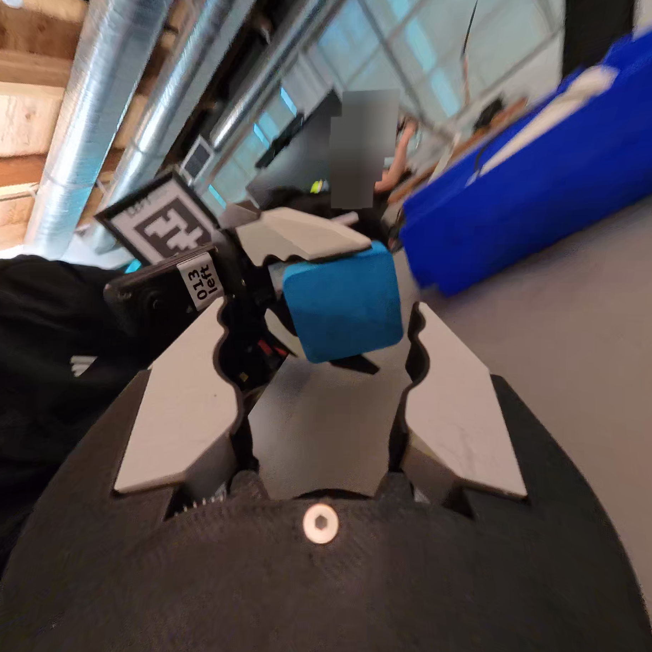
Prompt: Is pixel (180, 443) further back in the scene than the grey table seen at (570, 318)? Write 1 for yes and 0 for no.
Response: 0

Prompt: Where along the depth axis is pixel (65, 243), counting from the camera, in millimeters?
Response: about 3973 millimeters

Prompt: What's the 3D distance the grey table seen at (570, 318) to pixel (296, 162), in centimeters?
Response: about 406.7 centimeters

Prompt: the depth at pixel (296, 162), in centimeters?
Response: about 365.2 centimeters

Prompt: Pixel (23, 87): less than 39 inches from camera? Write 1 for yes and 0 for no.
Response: 0

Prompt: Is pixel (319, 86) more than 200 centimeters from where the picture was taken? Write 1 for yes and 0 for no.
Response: 1

